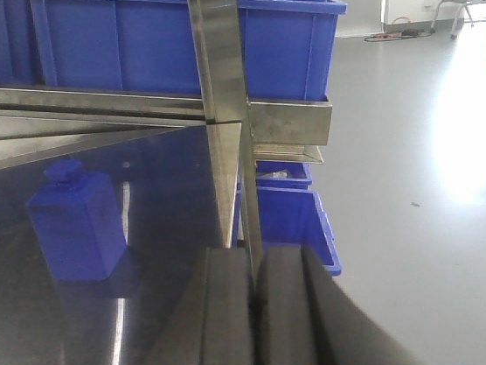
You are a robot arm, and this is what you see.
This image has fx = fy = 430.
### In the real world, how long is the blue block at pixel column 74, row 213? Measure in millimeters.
around 90 millimetres

